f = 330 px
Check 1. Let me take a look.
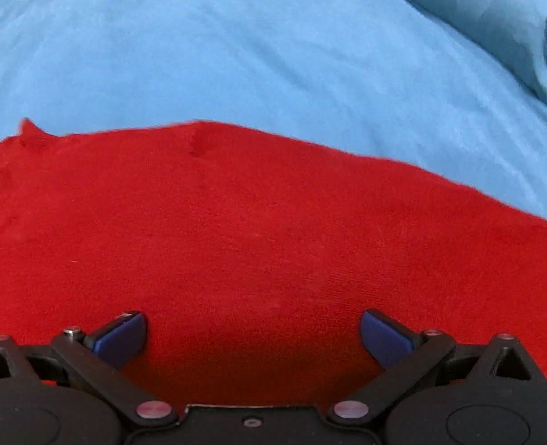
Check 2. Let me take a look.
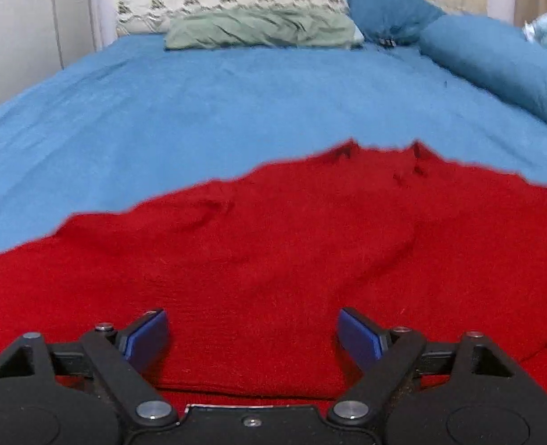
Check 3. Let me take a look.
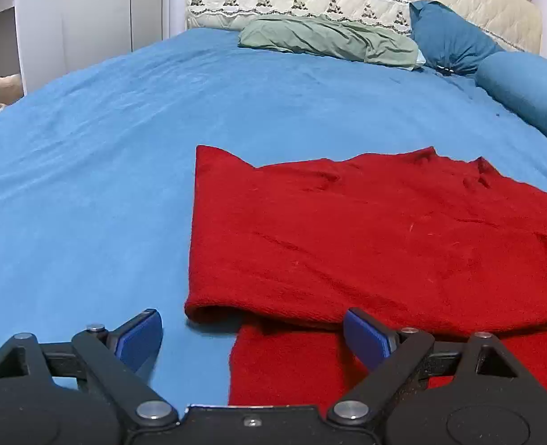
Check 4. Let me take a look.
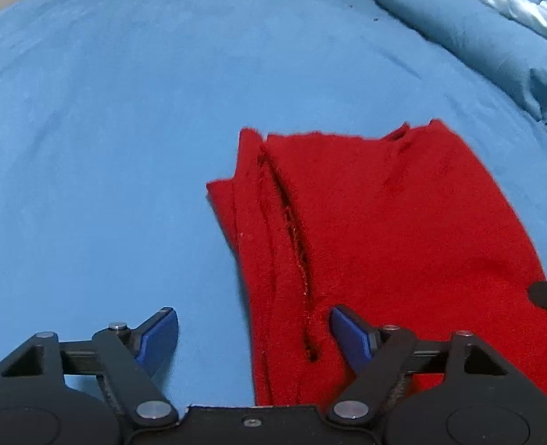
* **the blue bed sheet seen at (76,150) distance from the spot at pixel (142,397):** 206 mm
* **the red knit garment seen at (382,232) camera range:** 176 mm
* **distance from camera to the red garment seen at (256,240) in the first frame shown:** 153 mm
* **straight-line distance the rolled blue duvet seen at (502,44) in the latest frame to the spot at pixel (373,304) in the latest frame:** 633 mm
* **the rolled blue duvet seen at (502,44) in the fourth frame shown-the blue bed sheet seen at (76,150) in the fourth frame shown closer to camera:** the blue bed sheet
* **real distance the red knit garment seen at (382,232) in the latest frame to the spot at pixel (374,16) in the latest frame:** 851 mm
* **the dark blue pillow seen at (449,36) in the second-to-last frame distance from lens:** 1085 mm
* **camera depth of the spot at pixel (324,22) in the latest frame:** 555 mm
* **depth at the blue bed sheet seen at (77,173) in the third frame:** 244 mm
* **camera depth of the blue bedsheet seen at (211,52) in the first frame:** 248 mm
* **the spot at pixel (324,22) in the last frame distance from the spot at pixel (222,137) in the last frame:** 476 mm
